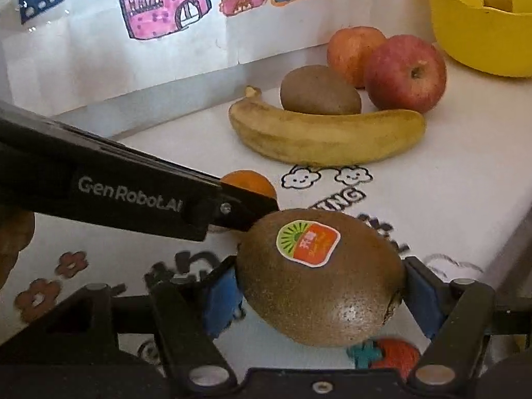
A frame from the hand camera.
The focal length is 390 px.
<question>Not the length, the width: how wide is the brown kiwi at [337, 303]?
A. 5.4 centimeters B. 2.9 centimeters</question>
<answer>A</answer>
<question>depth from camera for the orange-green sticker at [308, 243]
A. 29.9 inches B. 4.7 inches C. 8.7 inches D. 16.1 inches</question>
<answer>B</answer>
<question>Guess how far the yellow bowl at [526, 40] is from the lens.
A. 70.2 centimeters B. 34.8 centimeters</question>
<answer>B</answer>
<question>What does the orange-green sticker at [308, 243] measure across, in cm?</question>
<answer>1.9 centimeters</answer>
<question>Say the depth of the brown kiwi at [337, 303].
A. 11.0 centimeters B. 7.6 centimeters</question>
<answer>A</answer>
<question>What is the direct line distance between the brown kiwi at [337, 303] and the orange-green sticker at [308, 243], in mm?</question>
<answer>21 millimeters</answer>
